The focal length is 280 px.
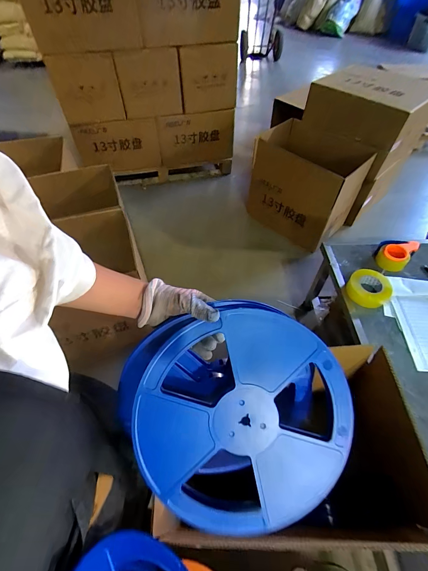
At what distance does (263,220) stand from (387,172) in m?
0.76

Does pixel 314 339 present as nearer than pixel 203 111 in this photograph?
Yes

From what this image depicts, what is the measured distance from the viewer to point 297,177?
150.5 centimetres

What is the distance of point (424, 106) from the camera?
1.31 meters

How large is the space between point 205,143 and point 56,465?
2163 mm

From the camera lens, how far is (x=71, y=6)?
1.37 meters

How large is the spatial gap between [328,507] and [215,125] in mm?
2077

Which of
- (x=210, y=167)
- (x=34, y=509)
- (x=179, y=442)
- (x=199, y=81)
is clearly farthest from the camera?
(x=210, y=167)

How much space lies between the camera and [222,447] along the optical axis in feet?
1.32

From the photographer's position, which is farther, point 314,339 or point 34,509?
point 314,339

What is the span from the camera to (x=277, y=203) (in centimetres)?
170.7

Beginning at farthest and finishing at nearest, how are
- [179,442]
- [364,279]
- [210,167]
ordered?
[210,167]
[364,279]
[179,442]

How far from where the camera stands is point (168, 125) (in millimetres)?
1891

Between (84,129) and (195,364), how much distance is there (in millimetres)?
1942

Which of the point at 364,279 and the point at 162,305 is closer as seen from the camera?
the point at 162,305

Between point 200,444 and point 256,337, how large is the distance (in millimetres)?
177

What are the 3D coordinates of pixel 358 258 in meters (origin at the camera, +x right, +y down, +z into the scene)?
(0.582, -0.110, 1.116)

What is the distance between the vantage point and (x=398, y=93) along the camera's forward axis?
4.693 ft

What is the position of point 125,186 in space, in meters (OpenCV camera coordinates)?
(-0.664, -0.741, 2.063)

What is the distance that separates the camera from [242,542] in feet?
1.79

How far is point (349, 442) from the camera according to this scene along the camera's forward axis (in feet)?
1.37

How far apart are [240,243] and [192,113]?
36.94 inches

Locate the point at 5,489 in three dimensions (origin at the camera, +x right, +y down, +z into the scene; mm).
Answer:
(-127, 124, 168)
